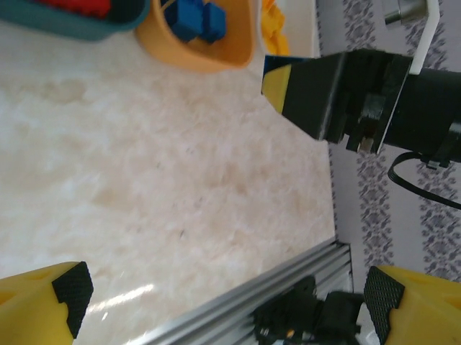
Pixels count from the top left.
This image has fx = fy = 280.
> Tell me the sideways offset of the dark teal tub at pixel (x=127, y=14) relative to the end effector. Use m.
left 0.11 meters
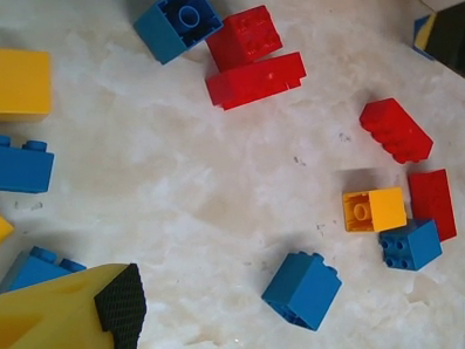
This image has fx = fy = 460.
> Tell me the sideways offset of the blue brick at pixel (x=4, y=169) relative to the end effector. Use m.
left 0.14 meters
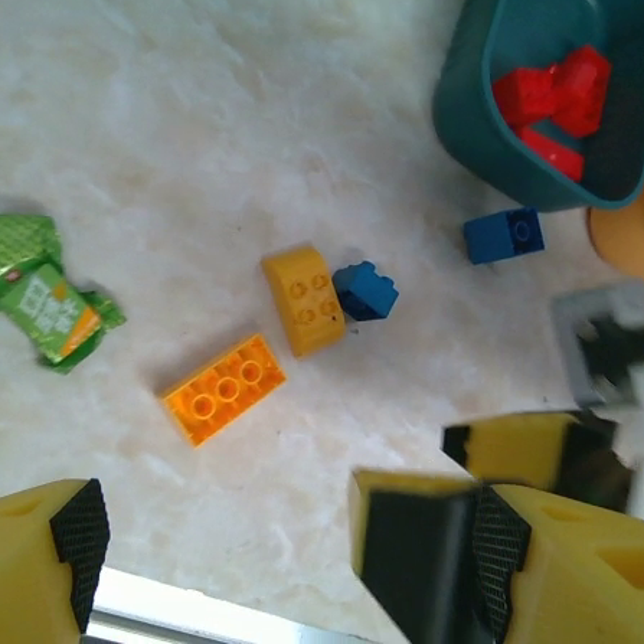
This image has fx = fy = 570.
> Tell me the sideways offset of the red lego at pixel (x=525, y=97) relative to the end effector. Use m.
right 0.16 meters
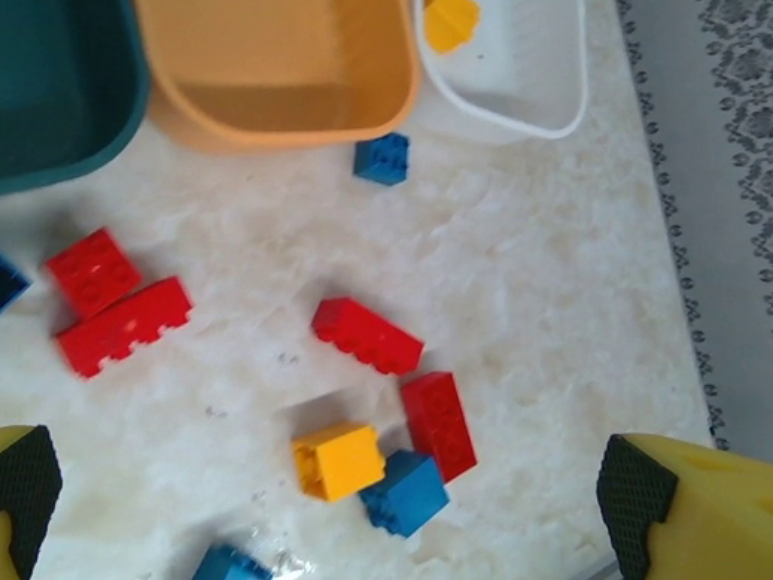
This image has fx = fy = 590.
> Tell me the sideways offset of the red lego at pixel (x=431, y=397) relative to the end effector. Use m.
right 0.07 meters
